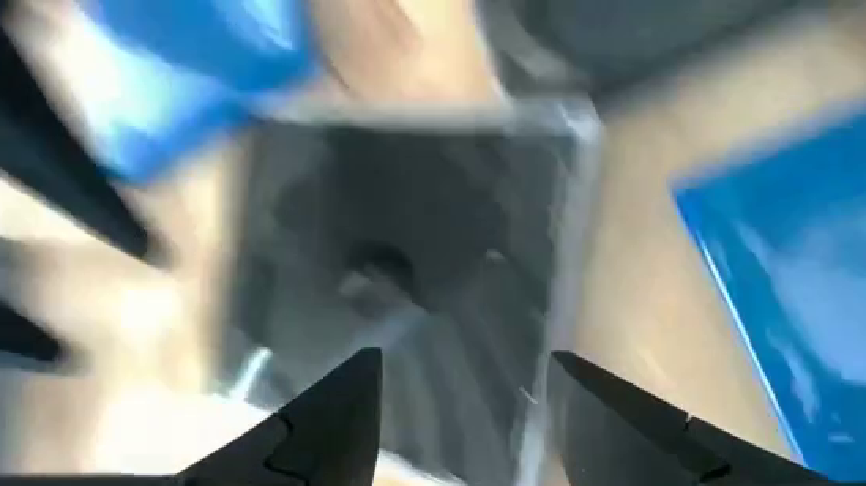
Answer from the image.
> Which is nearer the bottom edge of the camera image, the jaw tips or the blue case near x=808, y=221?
The jaw tips
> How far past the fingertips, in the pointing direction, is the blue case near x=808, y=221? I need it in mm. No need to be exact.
28 millimeters
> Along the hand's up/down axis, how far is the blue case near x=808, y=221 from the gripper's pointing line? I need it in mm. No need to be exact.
Up 28 millimeters
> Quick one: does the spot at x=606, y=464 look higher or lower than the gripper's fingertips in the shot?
Lower
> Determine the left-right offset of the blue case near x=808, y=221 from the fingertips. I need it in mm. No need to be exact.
Right 85 millimeters
